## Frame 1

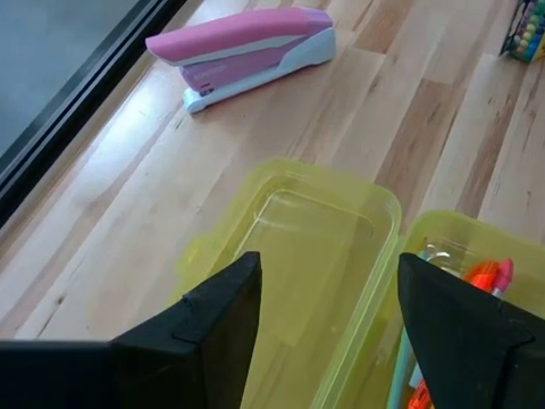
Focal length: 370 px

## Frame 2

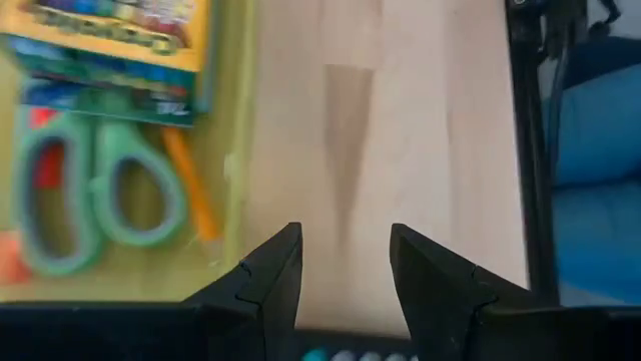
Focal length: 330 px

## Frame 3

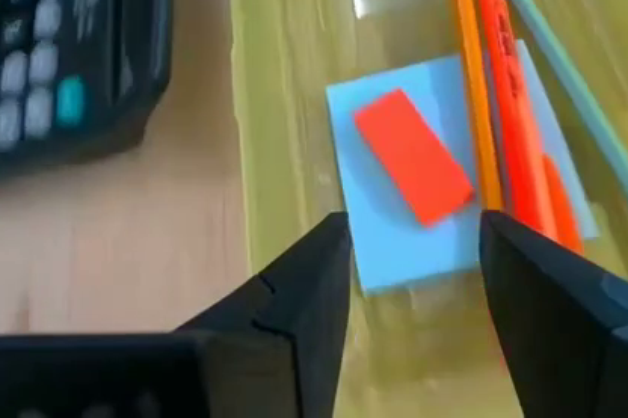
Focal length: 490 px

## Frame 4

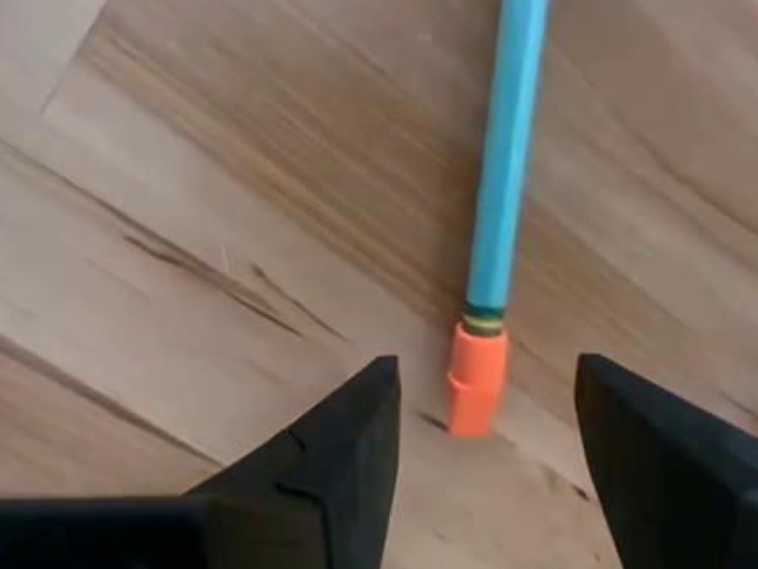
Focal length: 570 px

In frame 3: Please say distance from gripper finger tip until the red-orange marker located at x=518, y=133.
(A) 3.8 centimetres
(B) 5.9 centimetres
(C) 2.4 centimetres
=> (B)
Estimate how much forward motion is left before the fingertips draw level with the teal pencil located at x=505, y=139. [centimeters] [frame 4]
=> 1.5 centimetres.
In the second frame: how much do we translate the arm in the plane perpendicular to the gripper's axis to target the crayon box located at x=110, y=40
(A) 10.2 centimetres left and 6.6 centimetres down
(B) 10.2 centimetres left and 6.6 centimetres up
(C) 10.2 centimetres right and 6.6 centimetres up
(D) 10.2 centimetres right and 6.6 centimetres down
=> (B)
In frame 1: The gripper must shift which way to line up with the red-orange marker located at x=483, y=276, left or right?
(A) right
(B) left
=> (A)
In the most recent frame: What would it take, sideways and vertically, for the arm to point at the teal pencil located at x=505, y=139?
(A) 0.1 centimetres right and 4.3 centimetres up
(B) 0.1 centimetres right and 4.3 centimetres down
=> (A)
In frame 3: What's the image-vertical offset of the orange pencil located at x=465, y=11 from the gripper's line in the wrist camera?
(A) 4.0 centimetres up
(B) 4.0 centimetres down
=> (A)
